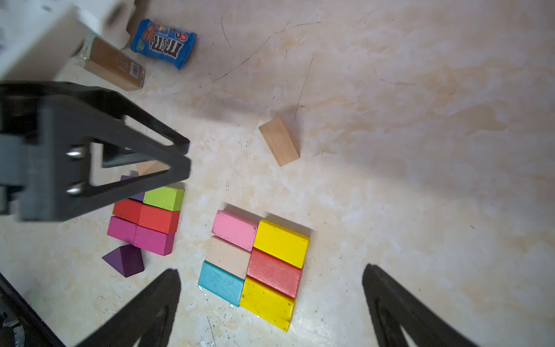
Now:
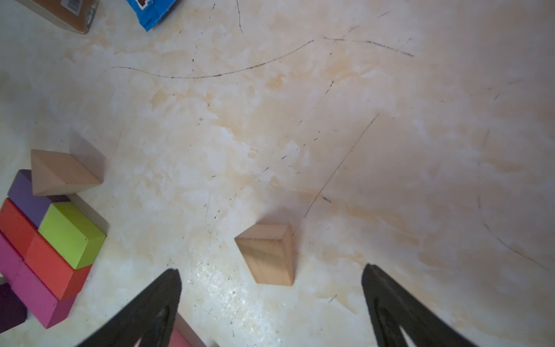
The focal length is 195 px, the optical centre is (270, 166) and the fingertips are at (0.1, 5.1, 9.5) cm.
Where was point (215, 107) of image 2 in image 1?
[229, 91]
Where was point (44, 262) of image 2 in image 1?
[152, 218]
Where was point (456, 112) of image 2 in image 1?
[349, 37]
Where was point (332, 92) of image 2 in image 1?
[288, 55]
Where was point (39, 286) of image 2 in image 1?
[151, 233]
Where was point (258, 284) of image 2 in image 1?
[280, 167]
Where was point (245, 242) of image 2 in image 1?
[264, 127]
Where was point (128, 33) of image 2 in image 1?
[167, 76]
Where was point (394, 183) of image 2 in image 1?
[333, 82]
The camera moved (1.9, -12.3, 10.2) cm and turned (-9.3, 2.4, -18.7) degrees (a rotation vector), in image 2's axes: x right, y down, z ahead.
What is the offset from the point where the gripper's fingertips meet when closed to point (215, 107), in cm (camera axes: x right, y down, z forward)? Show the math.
In image 1: (229, 91)
Lens distortion: small
With the camera's turn undone = (229, 91) rotated by (9.3, -2.4, 18.7) degrees = (251, 40)
Parallax in y = 40 - 107 = -67 px
Pixels from centre = 40 - 166 = -126 px
Depth = (focal length · move down - pixels from centre · move ahead) / parallax = (195 · (-12.3) - (-126) · 10.2) / (-67) = (-2398.5 - (-1285.2)) / (-67) = -1113.3 / (-67) = 16.6 cm
Right of the camera ≈ -4.7 cm
Down from the camera ≈ -4.7 cm
Offset = (right, down, depth) - fingertips = (-4.7, -4.7, 16.6) - (0.1, 5.1, 9.5) = (-4.8, -9.8, 7.1) cm
Between the fingers? no
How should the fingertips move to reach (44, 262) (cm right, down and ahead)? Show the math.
In image 1: (152, 218)
Lens distortion: small
With the camera's turn undone = (152, 218) rotated by (9.3, -2.4, 18.7) degrees = (137, 145)
Parallax in y = 145 - 262 = -117 px
Pixels from centre = 145 - 166 = -21 px
Depth = (focal length · move down - pixels from centre · move ahead) / parallax = (195 · (-12.3) - (-21) · 10.2) / (-117) = (-2398.5 - (-214.2)) / (-117) = -2184.3 / (-117) = 18.7 cm
Right of the camera ≈ -21.7 cm
Down from the camera ≈ 8.7 cm
Offset = (right, down, depth) - fingertips = (-21.7, 8.7, 18.7) - (0.1, 5.1, 9.5) = (-21.8, 3.6, 9.2) cm
Between the fingers? no
